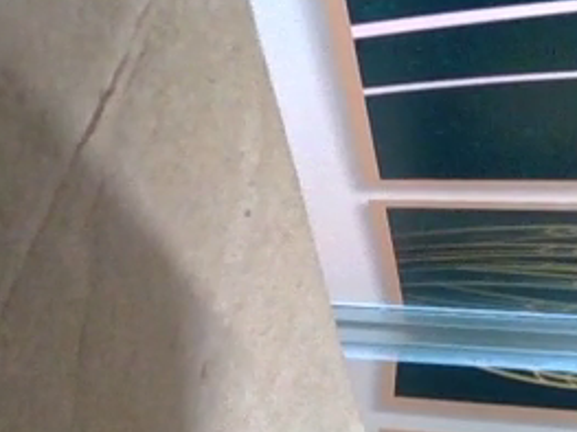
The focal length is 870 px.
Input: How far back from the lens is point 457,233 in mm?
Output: 663
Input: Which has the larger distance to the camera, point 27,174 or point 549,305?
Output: point 549,305
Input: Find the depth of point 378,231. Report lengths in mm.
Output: 672
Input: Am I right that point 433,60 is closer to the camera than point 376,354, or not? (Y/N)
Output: Y
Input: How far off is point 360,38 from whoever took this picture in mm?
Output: 454
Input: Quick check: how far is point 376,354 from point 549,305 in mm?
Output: 159
